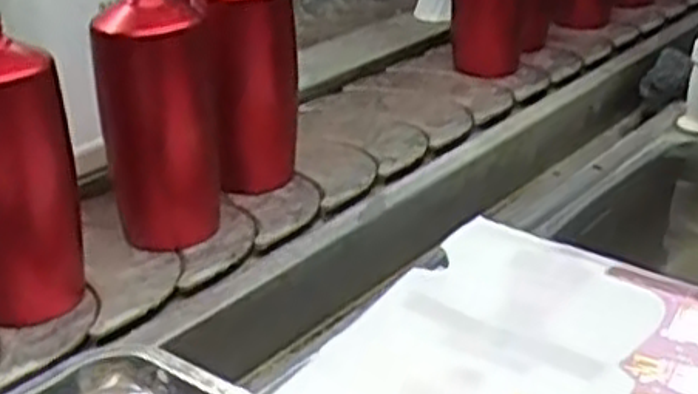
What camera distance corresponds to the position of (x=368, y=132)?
3.123 ft

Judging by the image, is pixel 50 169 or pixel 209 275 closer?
pixel 50 169

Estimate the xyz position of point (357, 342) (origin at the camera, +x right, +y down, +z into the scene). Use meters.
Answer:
(0.005, 0.093, 0.627)

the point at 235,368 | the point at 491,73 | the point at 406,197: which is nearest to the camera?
the point at 235,368

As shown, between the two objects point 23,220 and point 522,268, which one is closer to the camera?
point 23,220

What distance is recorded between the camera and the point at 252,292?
0.680 meters

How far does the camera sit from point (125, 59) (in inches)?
27.75

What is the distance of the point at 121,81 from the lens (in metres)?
0.714

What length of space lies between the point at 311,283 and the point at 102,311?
0.153m

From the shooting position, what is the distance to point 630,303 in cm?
66.4

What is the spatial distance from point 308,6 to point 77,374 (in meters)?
0.976

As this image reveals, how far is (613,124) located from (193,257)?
55.7 centimetres

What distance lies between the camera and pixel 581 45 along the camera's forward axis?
123.7cm

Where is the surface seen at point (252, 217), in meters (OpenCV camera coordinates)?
(-0.078, 0.016, 0.793)

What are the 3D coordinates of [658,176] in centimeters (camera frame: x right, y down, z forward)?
(31.9, -2.1, 100.5)

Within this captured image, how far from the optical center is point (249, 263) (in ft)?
2.340

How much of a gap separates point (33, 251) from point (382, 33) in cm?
72.7

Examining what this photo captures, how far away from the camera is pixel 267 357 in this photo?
0.711 m

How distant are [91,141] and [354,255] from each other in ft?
0.722

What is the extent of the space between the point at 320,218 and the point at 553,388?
266mm

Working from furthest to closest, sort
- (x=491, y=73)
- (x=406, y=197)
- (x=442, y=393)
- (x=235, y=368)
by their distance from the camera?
1. (x=491, y=73)
2. (x=406, y=197)
3. (x=235, y=368)
4. (x=442, y=393)

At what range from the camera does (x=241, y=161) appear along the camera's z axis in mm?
845

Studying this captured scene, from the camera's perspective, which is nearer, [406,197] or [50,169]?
[50,169]
